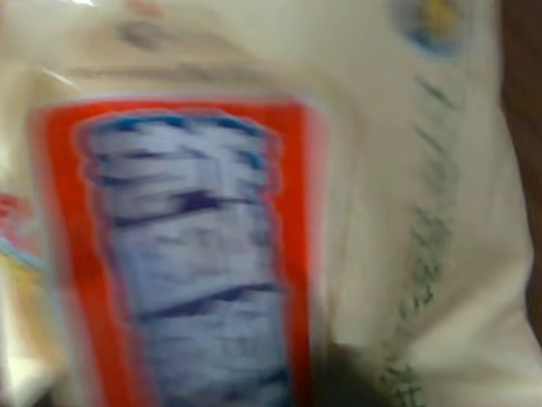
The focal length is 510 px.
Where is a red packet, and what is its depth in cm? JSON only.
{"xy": [177, 190], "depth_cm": 7.3}
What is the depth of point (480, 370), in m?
0.106
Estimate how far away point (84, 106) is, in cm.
7.3
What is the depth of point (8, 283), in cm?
11.7
